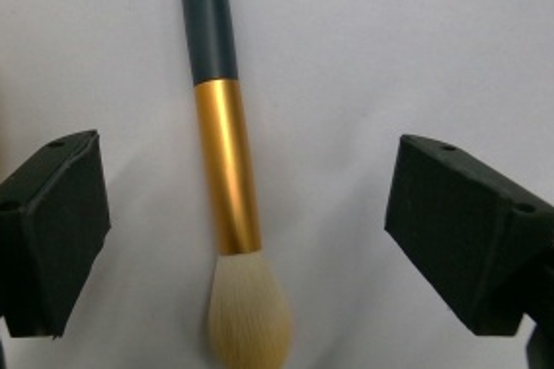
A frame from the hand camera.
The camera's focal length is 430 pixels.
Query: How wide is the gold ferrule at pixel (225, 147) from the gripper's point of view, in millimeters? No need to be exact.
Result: Approximately 12 mm.
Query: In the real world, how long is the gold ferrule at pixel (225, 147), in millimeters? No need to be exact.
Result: Approximately 47 mm.
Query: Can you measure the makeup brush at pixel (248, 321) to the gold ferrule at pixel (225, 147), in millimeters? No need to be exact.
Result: Approximately 46 mm.
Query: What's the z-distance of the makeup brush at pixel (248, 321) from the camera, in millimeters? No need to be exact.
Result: Approximately 109 mm.
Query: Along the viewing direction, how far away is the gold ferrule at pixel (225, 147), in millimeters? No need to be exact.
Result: Approximately 115 mm.
